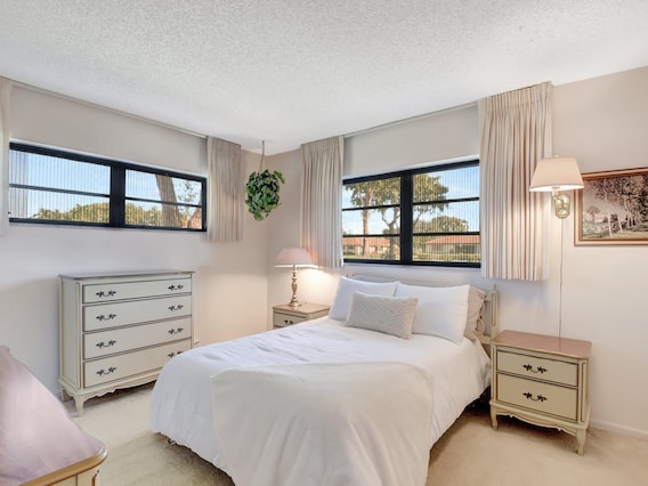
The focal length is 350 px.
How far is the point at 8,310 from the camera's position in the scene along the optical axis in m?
2.85

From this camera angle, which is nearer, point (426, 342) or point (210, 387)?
point (210, 387)

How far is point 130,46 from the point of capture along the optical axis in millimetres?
2282

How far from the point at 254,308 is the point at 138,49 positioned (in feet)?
10.5

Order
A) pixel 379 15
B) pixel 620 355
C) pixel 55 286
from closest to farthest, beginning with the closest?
pixel 379 15, pixel 620 355, pixel 55 286

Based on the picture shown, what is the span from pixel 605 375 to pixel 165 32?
12.3 ft

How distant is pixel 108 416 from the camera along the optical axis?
2769 millimetres

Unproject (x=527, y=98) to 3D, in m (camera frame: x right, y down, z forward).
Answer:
(1.63, -1.15, 2.72)

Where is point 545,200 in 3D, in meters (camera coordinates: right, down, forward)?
(1.74, -0.33, 2.65)

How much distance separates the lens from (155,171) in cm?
380

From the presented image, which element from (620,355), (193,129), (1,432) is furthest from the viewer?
(193,129)

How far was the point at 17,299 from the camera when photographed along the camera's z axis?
2.89 m

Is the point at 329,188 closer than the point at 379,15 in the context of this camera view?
No

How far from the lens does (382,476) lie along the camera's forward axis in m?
1.45

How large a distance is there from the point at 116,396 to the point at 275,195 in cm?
254

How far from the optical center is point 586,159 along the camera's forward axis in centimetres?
255

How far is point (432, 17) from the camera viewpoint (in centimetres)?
192

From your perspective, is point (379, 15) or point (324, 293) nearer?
point (379, 15)

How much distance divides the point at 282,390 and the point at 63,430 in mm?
940

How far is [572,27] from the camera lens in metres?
1.95

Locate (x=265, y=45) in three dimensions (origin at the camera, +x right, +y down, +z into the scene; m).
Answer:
(-0.37, -1.26, 2.23)

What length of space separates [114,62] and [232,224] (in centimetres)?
213

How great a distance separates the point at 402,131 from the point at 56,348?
147 inches
